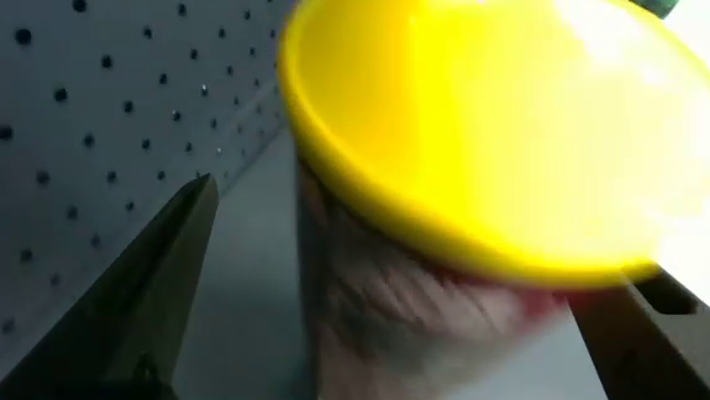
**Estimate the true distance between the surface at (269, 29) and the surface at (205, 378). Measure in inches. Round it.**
About 10 in

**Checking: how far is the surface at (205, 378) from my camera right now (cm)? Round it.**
About 23 cm

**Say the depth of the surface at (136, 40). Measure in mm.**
About 200 mm

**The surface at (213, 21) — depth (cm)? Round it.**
About 25 cm

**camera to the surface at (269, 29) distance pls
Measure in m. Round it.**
About 0.31 m

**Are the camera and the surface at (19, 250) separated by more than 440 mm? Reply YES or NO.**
NO

